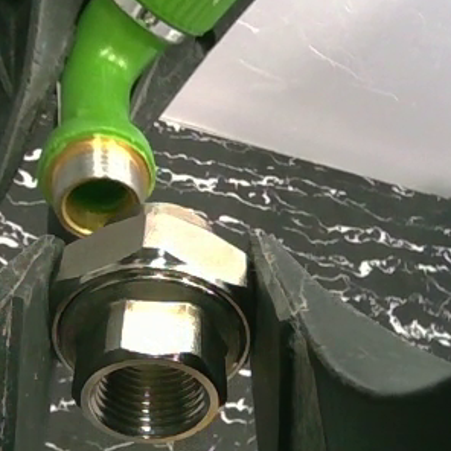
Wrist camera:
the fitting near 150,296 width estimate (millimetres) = 37
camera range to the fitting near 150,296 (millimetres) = 117
